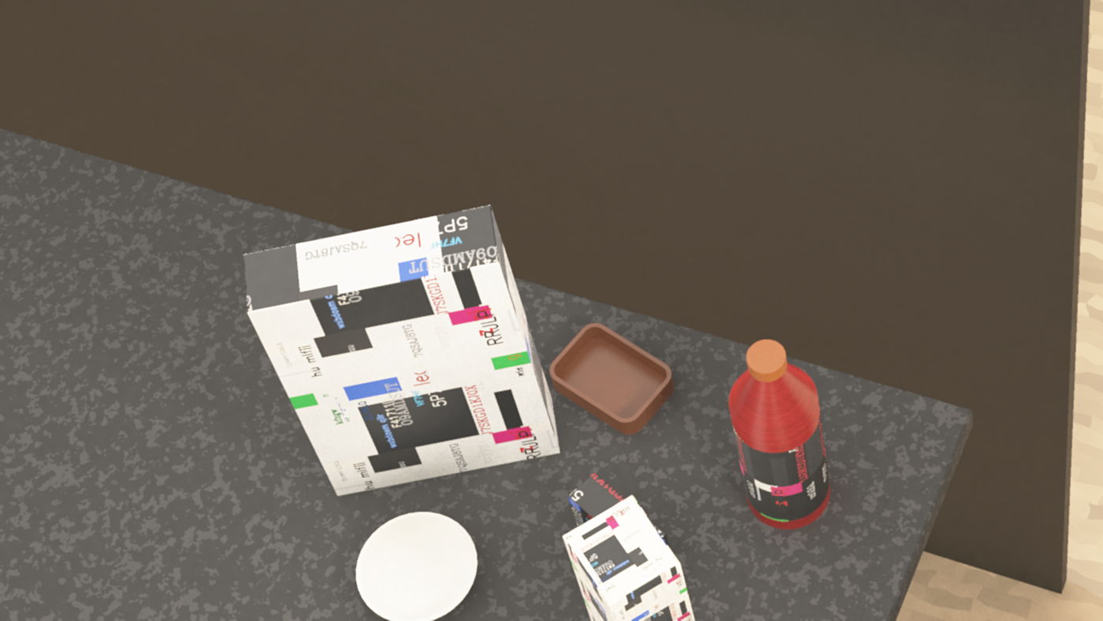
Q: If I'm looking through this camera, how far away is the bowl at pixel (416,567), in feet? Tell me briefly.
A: Depth: 6.8ft.
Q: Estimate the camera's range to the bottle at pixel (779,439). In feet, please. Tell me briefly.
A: I'd estimate 6.3ft.
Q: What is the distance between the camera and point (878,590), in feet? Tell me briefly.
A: Looks like 6.6ft.
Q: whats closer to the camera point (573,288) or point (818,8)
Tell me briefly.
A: Point (818,8) is nearer the lens.
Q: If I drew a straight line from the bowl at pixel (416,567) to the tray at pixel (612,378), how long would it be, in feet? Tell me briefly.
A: Best guess: 0.8ft.
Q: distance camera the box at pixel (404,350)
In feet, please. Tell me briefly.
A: Somewhere near 6.4ft.
